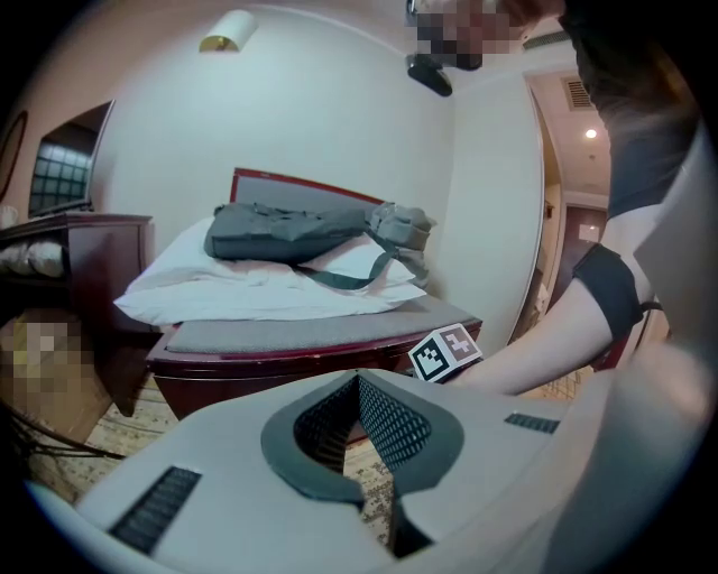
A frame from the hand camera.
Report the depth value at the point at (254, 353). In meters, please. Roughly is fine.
Depth: 0.24 meters.
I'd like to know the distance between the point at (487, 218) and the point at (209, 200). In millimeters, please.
It comes to 1510 millimeters.
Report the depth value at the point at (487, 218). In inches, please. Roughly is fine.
35 inches.
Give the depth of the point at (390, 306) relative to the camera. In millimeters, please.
Around 468 millimeters.
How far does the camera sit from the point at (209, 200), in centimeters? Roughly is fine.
Roughly 54 centimeters.
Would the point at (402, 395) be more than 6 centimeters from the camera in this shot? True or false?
True
